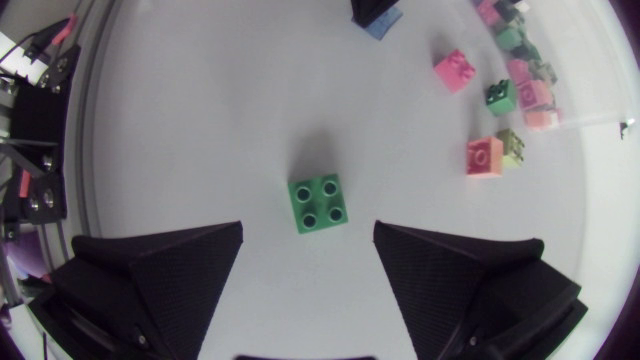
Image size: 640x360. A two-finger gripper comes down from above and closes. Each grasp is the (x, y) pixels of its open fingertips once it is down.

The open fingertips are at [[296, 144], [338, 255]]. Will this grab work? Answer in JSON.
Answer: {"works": true}

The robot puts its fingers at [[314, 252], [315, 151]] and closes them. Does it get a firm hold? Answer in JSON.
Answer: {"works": true}

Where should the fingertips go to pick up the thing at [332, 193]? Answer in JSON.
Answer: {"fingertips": [[275, 211], [353, 193]]}

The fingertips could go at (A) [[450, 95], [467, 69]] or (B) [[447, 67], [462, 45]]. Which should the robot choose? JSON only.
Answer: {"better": "A", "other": "finger_hits_object"}

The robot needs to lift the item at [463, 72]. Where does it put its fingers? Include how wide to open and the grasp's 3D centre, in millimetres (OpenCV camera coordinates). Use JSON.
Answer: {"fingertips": [[441, 45], [468, 97]], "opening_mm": 58, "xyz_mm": [141, -96, 175]}

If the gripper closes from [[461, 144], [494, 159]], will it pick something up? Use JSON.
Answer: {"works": true}

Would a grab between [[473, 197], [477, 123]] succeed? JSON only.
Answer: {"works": true}

